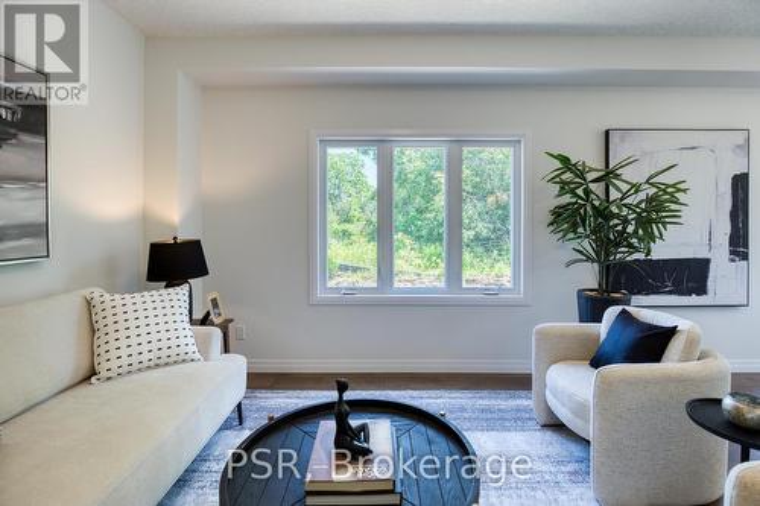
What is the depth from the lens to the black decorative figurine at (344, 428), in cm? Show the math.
Opposite edges: (343, 379), (354, 459)
Physical span across the view ~ 27.2 cm
Span in pixels = sqrt((354 - 343)**2 + (459 - 379)**2) = 81 px
Focal length ~ 410 px
Depth = focal length * physical span / span in pixels = 410 * 27.2 / 81 = 137.7 cm
